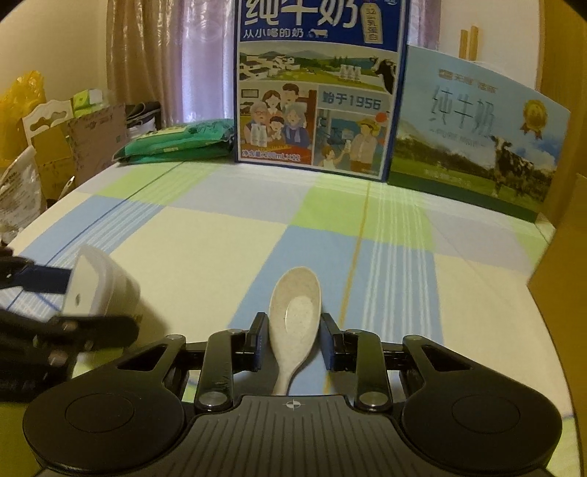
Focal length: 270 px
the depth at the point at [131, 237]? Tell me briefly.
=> Looking through the camera, the point at [131, 237] is about 24.3 centimeters away.
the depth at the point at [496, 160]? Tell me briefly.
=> Looking through the camera, the point at [496, 160] is about 28.9 centimeters away.
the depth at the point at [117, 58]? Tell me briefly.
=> Looking through the camera, the point at [117, 58] is about 110.4 centimeters away.
